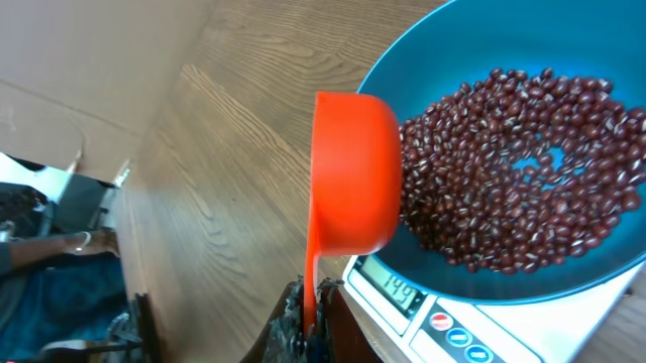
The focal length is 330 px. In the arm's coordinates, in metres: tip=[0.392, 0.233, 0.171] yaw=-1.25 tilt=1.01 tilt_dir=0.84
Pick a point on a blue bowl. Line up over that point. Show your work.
Blue bowl: pixel (577, 36)
Going straight down, the gripper lands at: (474, 311)
Error right in the picture ~ 0.089 m
Error up in the picture ~ 0.134 m
Picture right, in the arm's axes = (cos(yaw), sin(yaw)) = (cos(-1.25), sin(-1.25)) = (0.315, -0.949)
Picture up, in the arm's axes = (-sin(yaw), cos(yaw)) = (0.949, 0.315)
Move = error right * picture right + error up * picture up = 0.089 * (0.315, -0.949) + 0.134 * (0.949, 0.315) = (0.155, -0.042) m
Target = tip + move = (0.392, 0.233) + (0.155, -0.042) = (0.547, 0.191) m
Length of the move = sqrt(0.155**2 + (-0.042)**2) = 0.161 m
Lined up before the move (within 0.02 m)? 0.161 >= 0.02, so no
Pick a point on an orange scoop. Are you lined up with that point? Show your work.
Orange scoop: pixel (355, 171)
Going straight down, the gripper lands at: (474, 311)
Error right in the picture ~ 0.015 m, ignoring height (the point only appears left of the landing spot because of the viewpoint)
Error up in the picture ~ 0.037 m
Picture right, in the arm's axes = (cos(yaw), sin(yaw)) = (cos(-1.25), sin(-1.25)) = (0.315, -0.949)
Picture up, in the arm's axes = (-sin(yaw), cos(yaw)) = (0.949, 0.315)
Move = error right * picture right + error up * picture up = 0.015 * (0.315, -0.949) + 0.037 * (0.949, 0.315) = (0.040, -0.003) m
Target = tip + move = (0.392, 0.233) + (0.040, -0.003) = (0.432, 0.230) m
Length of the move = sqrt(0.040**2 + (-0.003)**2) = 0.040 m
Lined up (within 0.02 m)? 0.040 >= 0.02, so no
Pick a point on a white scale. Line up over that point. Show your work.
White scale: pixel (442, 331)
Going straight down, the gripper lands at: (474, 311)
Error right in the picture ~ -0.024 m
Error up in the picture ~ -0.012 m
Picture right, in the arm's axes = (cos(yaw), sin(yaw)) = (cos(-1.25), sin(-1.25)) = (0.315, -0.949)
Picture up, in the arm's axes = (-sin(yaw), cos(yaw)) = (0.949, 0.315)
Move = error right * picture right + error up * picture up = -0.024 * (0.315, -0.949) + (-0.012) * (0.949, 0.315) = (-0.019, 0.019) m
Target = tip + move = (0.392, 0.233) + (-0.019, 0.019) = (0.373, 0.252) m
Length of the move = sqrt((-0.019)**2 + 0.019**2) = 0.027 m
Lined up before the move (within 0.02 m)? 0.027 >= 0.02, so no
